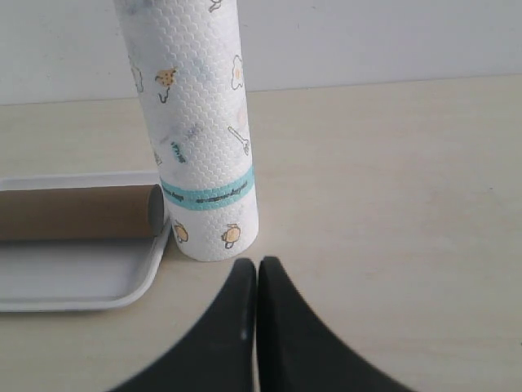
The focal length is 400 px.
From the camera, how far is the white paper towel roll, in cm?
Maybe 26.3 cm.
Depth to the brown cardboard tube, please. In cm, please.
Roughly 36.7 cm.
